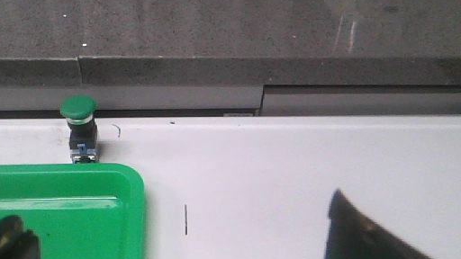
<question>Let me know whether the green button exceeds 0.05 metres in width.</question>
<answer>no</answer>
